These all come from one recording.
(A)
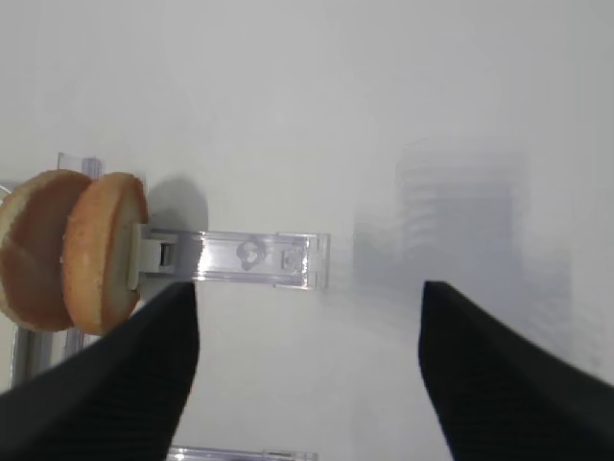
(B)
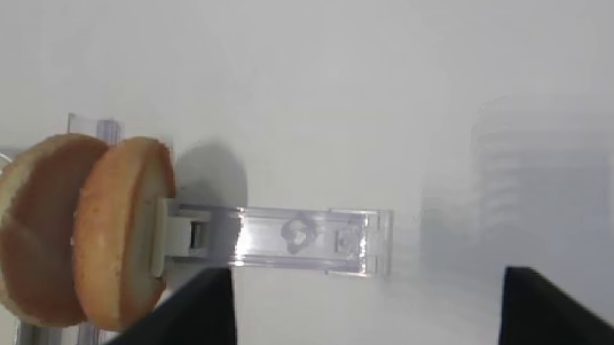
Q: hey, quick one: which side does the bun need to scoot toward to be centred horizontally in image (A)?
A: right
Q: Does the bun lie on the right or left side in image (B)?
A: left
